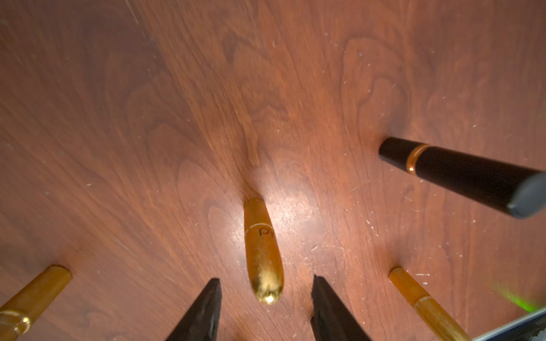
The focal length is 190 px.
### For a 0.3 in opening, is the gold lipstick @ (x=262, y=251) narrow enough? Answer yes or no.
No

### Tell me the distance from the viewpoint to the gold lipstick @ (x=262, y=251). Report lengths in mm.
Around 101 mm

